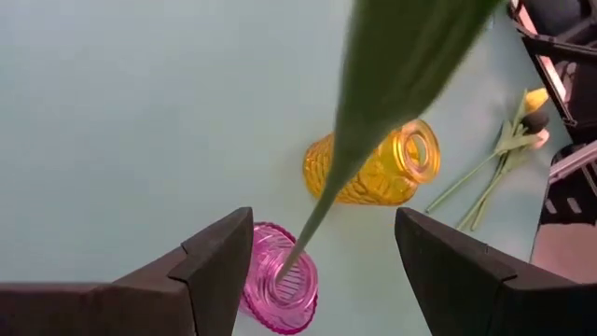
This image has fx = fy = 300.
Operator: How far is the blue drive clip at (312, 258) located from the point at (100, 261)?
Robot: Not in this picture
Operator: What is the distance between the camera and the point at (316, 80)?
Robot: 11.8 inches
